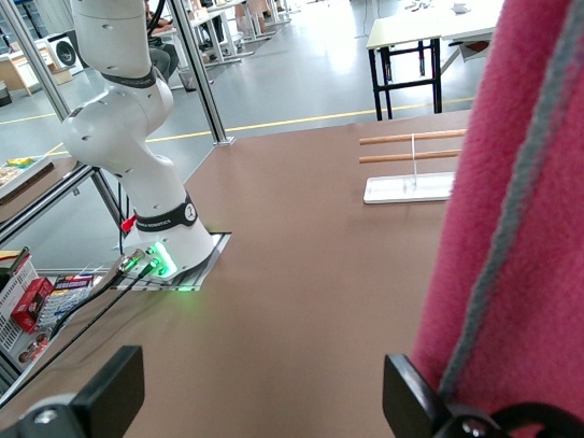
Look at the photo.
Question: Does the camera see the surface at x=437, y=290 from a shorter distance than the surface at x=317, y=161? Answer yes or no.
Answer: yes

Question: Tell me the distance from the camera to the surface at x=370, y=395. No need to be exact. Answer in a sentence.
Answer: Judging by eye, the surface at x=370, y=395 is 0.58 meters from the camera.

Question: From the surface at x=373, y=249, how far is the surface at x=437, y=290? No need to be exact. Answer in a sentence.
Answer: As the crow flies, the surface at x=373, y=249 to the surface at x=437, y=290 is 0.72 meters.

